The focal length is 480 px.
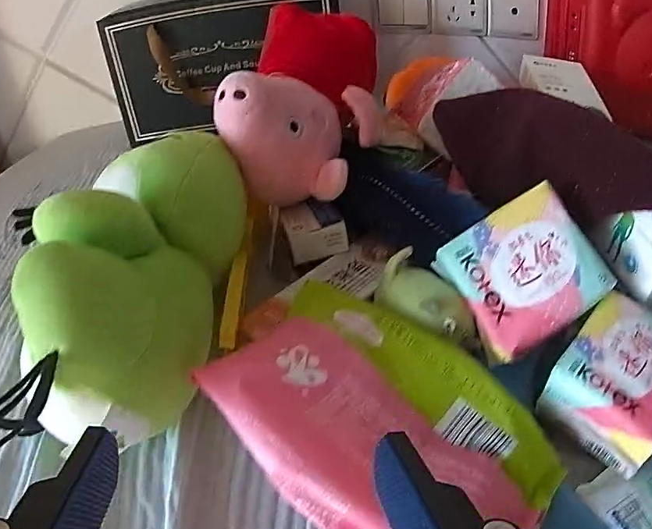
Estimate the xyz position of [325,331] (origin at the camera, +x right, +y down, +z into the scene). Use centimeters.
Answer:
(0.0, 3.3, 23.3)

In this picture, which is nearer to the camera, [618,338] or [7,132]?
[618,338]

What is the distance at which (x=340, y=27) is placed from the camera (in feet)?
1.134

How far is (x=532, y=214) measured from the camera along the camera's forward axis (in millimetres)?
245

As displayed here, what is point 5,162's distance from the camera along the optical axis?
64.7 cm

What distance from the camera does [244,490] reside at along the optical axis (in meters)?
0.234

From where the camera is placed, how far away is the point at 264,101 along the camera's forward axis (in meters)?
0.291

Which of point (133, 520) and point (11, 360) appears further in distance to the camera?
point (11, 360)

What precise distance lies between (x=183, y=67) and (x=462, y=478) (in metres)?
0.501

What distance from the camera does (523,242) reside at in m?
0.243

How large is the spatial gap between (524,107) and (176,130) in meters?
0.411

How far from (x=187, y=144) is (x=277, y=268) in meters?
0.106

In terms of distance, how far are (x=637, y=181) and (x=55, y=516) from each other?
0.292 m

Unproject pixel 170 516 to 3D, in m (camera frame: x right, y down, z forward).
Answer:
(-0.079, 0.134, 0.220)

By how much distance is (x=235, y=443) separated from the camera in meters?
0.256

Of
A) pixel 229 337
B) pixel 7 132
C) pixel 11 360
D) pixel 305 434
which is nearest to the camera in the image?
pixel 305 434

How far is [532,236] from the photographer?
0.793ft
